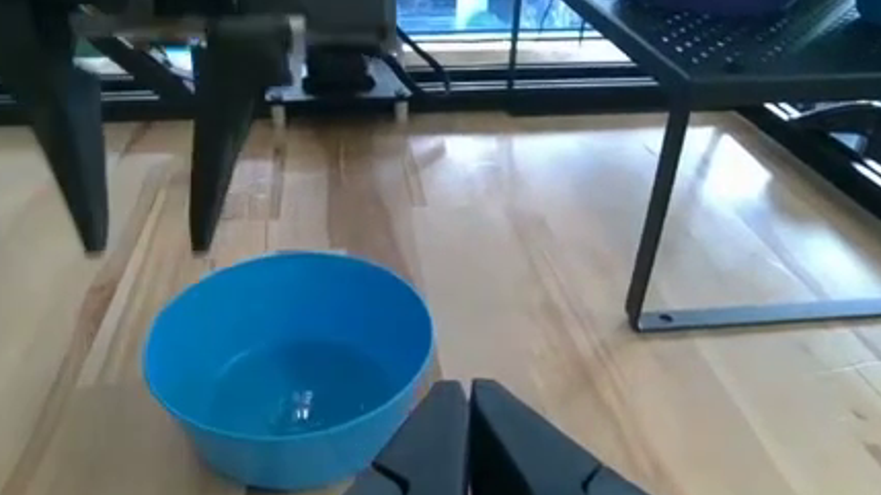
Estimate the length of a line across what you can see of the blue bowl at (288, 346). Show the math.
Actual size ≈ 11.4 cm
Opposite edges: (194, 440), (403, 280)
Apparent size = √((403 − 194)² + (440 − 280)²) = 263 px
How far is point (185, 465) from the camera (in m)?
0.28
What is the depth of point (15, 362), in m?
0.33
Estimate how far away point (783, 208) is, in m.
0.46
